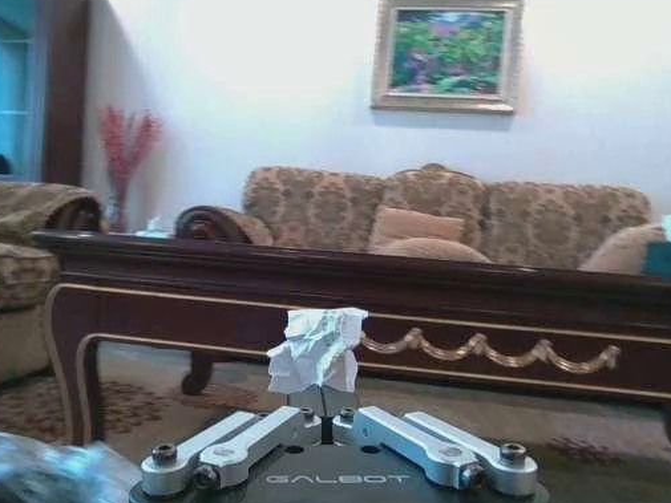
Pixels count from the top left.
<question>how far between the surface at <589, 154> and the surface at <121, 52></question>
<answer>2.83 m.</answer>
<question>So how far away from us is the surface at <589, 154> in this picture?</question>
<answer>2.99 m.</answer>
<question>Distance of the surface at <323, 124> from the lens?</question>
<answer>3.11 m.</answer>
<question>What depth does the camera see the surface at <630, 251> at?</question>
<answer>2.26 m.</answer>
